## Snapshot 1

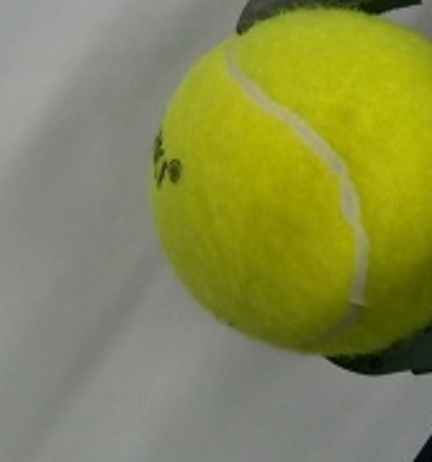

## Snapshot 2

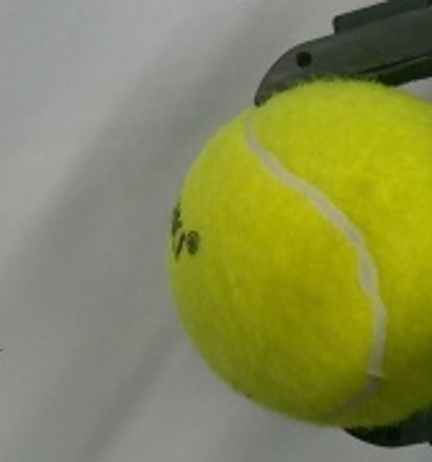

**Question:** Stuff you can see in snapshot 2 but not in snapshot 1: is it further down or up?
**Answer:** up

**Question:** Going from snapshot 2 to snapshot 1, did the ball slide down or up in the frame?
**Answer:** up

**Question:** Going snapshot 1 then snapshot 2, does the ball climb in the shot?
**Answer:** no

